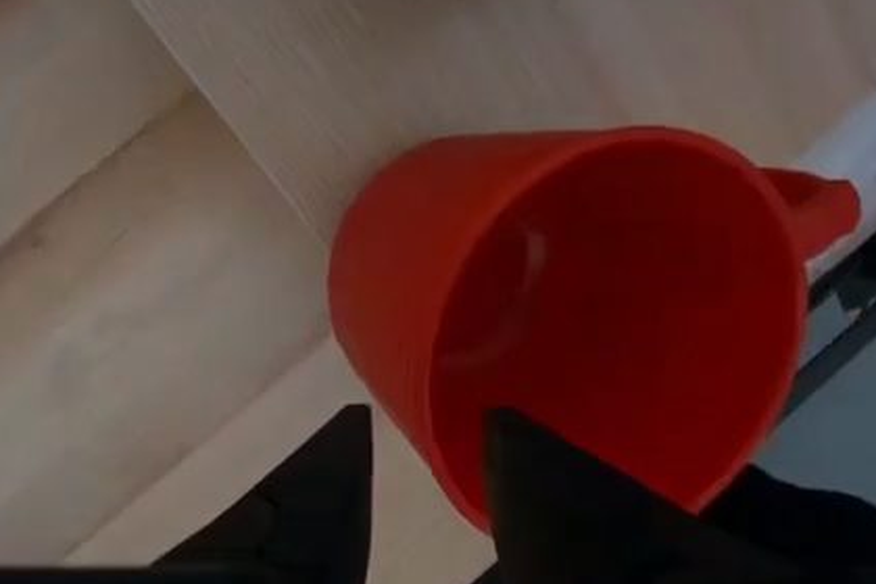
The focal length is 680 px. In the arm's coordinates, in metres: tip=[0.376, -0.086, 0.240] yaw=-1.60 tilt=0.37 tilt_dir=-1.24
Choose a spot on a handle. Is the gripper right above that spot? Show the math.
Handle: at (824, 203)
Going straight down, the gripper lands at: (402, 414)
Gap right in the picture ≈ 0.104 m
Gap up in the picture ≈ 0.035 m
Picture right, in the arm's axes = (cos(yaw), sin(yaw)) = (cos(-1.60), sin(-1.60)) = (-0.029, -1.000)
Picture up, in the arm's axes = (-sin(yaw), cos(yaw)) = (1.000, -0.029)
Move = gap right · picture right + gap up · picture up = 0.104 · (-0.029, -1.000) + 0.035 · (1.000, -0.029) = (0.032, -0.105) m
New position = tip + move = (0.376, -0.086) + (0.032, -0.105) = (0.408, -0.191) m
Length of the move = √(0.032² + (-0.105)²) = 0.110 m
Lined up (within 0.02 m)? 0.110 ≥ 0.02, so no
